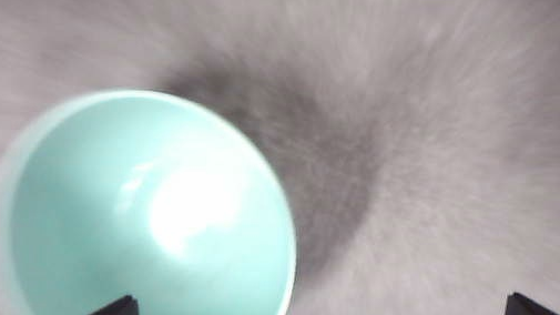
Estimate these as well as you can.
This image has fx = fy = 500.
The bowl located at (133, 192) lies roughly 0.144 meters from the fingertips.
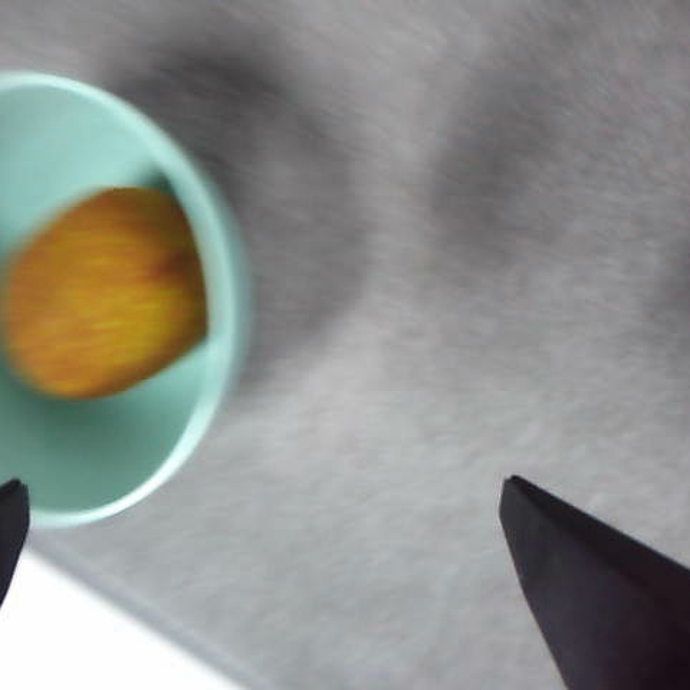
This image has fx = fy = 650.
The bowl located at (3, 150) lies roughly 0.141 meters from the fingertips.
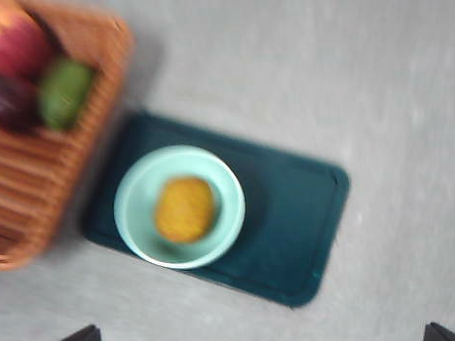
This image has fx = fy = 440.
The green fruit located at (66, 82) lies roughly 0.442 meters from the fingertips.
